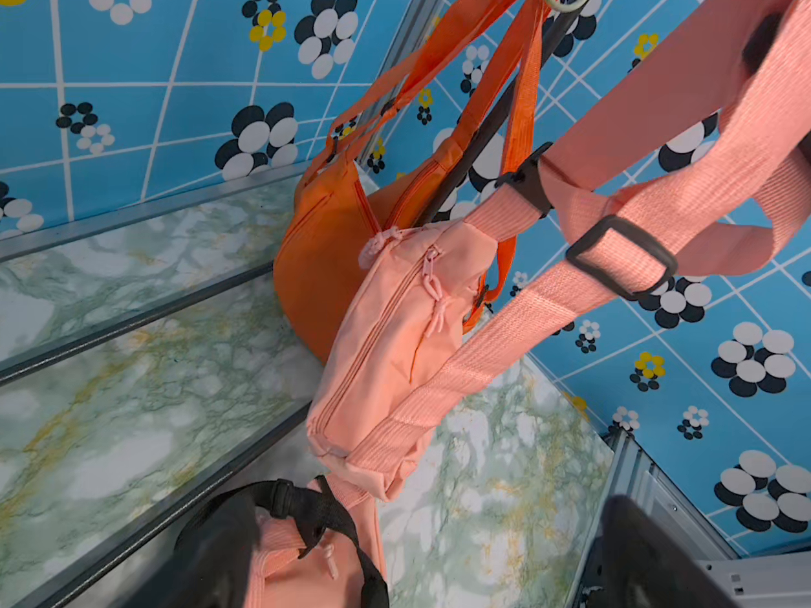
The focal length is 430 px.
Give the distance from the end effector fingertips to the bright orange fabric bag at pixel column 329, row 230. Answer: 0.441 m
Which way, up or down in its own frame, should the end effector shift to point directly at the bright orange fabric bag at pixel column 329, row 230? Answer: down
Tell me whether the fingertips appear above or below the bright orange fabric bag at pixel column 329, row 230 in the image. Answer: below
